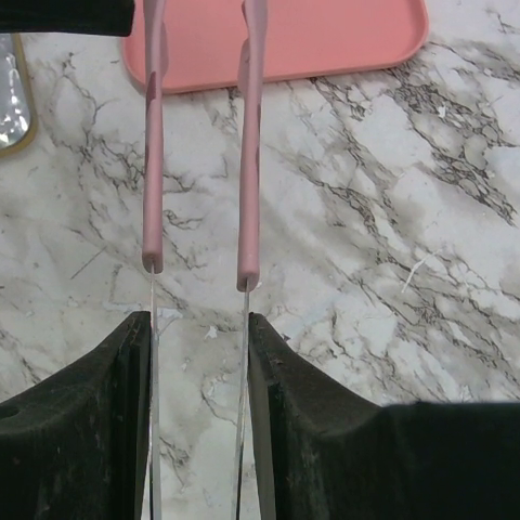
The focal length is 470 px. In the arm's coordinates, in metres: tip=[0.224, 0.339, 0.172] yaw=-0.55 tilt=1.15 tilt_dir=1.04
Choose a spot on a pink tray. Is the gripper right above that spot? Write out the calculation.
Pink tray: at (334, 37)
Spot straight below the gripper: (223, 361)
Gap right in the picture ≈ 0.085 m
Gap up in the picture ≈ 0.232 m
Picture right, in the arm's axes = (cos(yaw), sin(yaw)) = (cos(-0.55), sin(-0.55)) = (0.853, -0.523)
Picture up, in the arm's axes = (-sin(yaw), cos(yaw)) = (0.523, 0.853)
Move = gap right × picture right + gap up × picture up = 0.085 × (0.853, -0.523) + 0.232 × (0.523, 0.853) = (0.194, 0.153) m
New position = tip + move = (0.224, 0.339) + (0.194, 0.153) = (0.418, 0.492) m
Length of the move = √(0.194² + 0.153²) = 0.247 m
Lined up (within 0.02 m)? 0.247 ≥ 0.02, so no
